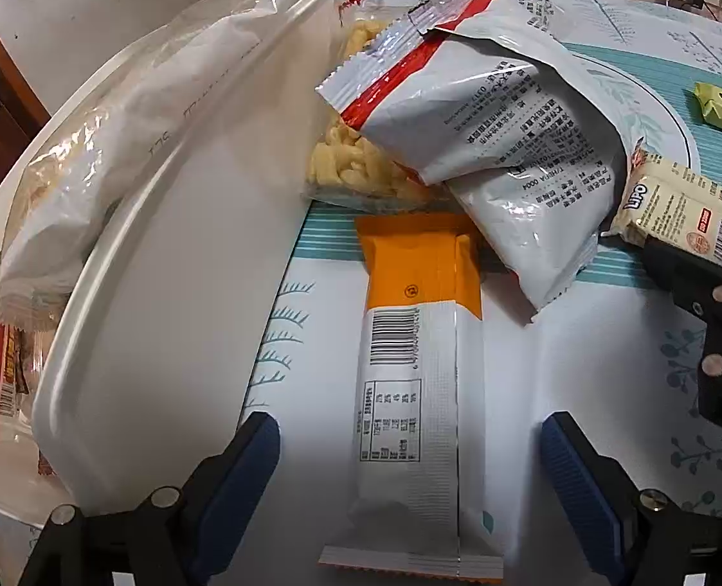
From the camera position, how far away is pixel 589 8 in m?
0.26

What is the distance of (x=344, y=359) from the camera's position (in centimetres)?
13.5

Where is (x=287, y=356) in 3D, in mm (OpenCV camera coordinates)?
(-27, 23, 142)

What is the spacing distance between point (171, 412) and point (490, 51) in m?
0.13

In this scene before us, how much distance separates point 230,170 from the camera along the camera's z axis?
0.12m

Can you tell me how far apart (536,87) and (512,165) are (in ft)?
0.09

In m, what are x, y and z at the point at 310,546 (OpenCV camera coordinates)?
(-0.018, 0.078, 0.104)

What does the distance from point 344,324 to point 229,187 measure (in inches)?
2.46

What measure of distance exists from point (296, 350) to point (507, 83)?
0.367 feet

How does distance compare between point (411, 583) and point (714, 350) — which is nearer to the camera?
point (714, 350)

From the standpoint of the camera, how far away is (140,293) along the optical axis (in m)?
0.09

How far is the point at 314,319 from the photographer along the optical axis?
147 mm

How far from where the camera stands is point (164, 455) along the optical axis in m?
0.10

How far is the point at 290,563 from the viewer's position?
10.2cm

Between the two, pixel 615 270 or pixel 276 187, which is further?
pixel 276 187

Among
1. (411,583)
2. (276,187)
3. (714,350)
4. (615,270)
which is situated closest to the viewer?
(714,350)

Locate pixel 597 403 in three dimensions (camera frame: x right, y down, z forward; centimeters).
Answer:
(7.2, 3.4, 10.2)

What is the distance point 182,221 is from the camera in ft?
0.34

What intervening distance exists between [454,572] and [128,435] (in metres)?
0.09

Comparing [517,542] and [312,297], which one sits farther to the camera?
[312,297]

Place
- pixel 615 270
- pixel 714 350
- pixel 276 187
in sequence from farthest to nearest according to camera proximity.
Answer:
pixel 276 187, pixel 615 270, pixel 714 350

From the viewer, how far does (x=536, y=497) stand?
94 mm
